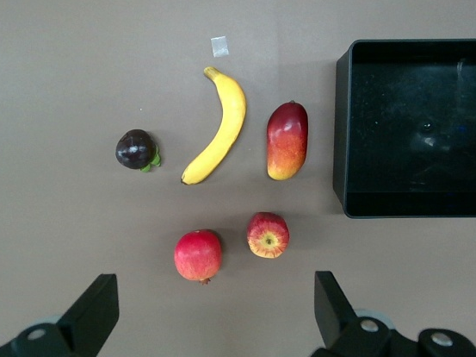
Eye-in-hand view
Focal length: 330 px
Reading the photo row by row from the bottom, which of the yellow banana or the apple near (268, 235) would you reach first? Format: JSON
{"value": "the apple"}
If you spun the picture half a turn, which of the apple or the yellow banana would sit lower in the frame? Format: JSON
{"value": "the yellow banana"}
